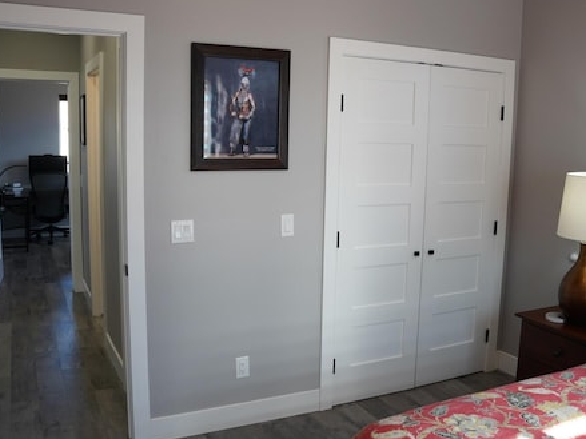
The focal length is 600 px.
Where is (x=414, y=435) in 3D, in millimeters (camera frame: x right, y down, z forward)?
(358, 637, 1752)

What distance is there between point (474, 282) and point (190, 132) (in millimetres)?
2103

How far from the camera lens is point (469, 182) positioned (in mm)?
3718

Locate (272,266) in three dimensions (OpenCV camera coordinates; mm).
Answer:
(-106, 250, 3216)

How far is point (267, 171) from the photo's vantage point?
313cm

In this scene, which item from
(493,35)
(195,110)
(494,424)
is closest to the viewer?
(494,424)

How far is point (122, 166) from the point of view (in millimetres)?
2938

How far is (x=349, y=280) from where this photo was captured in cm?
342

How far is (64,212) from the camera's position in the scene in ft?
28.4

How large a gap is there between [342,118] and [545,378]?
5.55 feet

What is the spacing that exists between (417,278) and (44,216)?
6.44 metres

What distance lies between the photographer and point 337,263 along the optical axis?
3363mm

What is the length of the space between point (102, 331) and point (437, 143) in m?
3.02

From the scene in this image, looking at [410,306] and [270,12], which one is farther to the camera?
[410,306]

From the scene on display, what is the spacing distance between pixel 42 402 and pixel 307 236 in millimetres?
1847

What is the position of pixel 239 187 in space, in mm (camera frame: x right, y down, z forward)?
(-272, -164, 3083)

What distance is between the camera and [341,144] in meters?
3.26

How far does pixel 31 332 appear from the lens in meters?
4.83

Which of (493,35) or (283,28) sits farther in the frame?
(493,35)

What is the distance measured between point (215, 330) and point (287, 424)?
68cm

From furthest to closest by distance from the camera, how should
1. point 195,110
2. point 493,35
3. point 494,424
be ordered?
1. point 493,35
2. point 195,110
3. point 494,424

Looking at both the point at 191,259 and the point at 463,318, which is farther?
the point at 463,318

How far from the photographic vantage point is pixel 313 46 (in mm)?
3131
